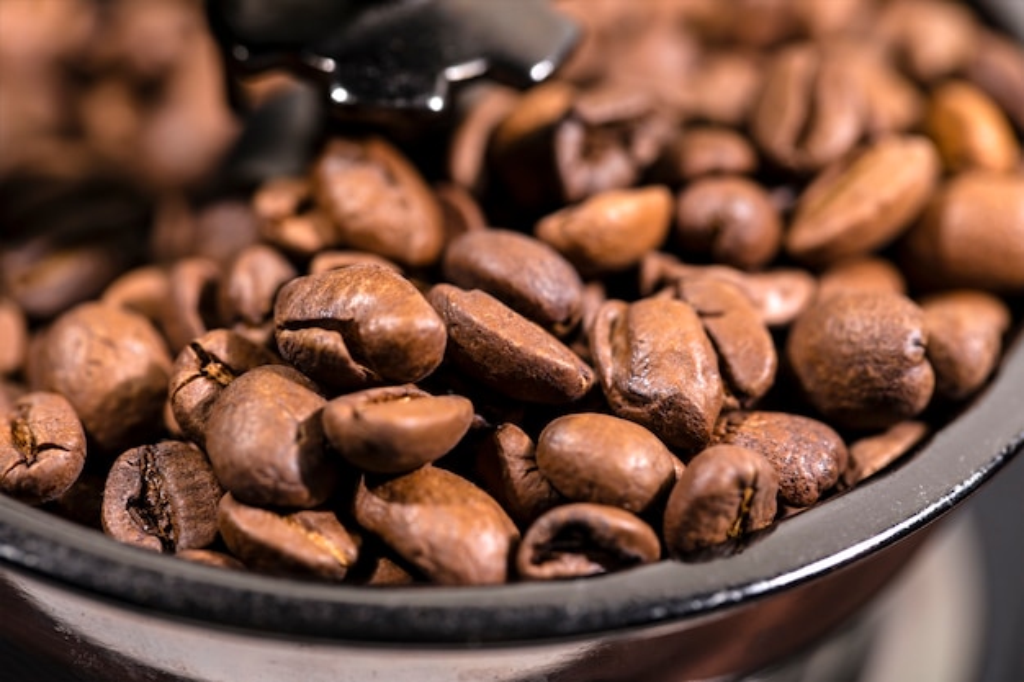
Tell me the distance from the viewpoint to the light brown coffee bean located at (439, 525). Use a full sentence. The camera sees the light brown coffee bean located at (439, 525) at a depth of 10.2 centimeters.
distance camera the spot at pixel (712, 493)
Use a full sentence. Along the camera's viewing axis, the spot at pixel (712, 493) is 10.1 centimeters out.
Estimate how far the light brown coffee bean located at (439, 525) lies from the whole coffee bean located at (359, 327) in the physical scene. Use a full sentence. The vector from the whole coffee bean located at (359, 327) to the light brown coffee bean located at (439, 525) has a length of 1.4 centimeters.
Using depth, how far is the spot at pixel (20, 439) from the spot at pixel (367, 280)? Use a full sentence. The straight-line distance between the spot at pixel (20, 439) and the spot at pixel (367, 280) is 2.7 centimeters.
